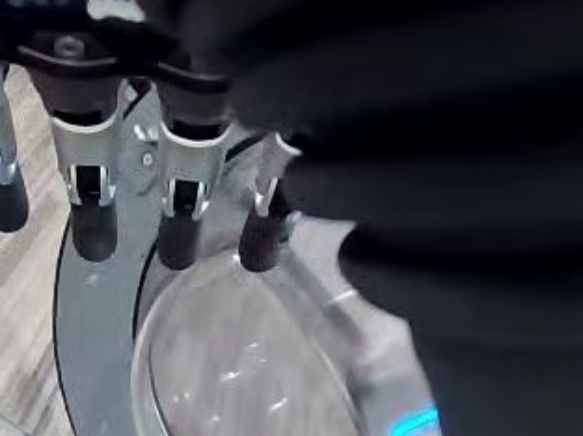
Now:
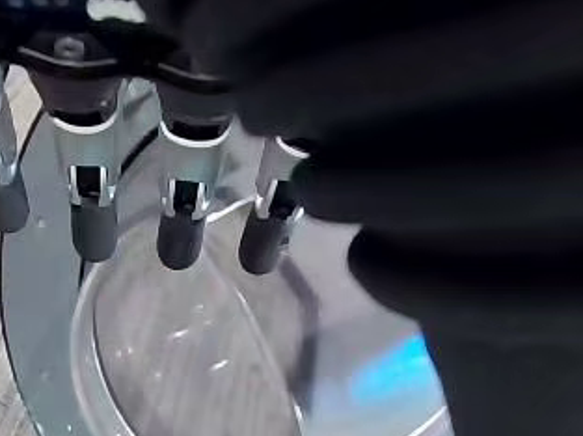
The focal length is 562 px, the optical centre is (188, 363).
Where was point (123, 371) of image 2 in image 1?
[182, 416]
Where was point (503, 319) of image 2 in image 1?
on the gripper
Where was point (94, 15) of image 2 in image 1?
on the gripper
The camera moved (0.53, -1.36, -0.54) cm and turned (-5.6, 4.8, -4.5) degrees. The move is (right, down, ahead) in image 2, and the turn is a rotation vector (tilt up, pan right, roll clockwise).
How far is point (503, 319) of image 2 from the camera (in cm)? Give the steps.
Same point in image 1: it moves with the camera, so can't triangulate
Depth: about 5.8 cm
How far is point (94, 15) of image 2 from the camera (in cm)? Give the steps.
Same point in image 1: it moves with the camera, so can't triangulate
Depth: about 8.3 cm
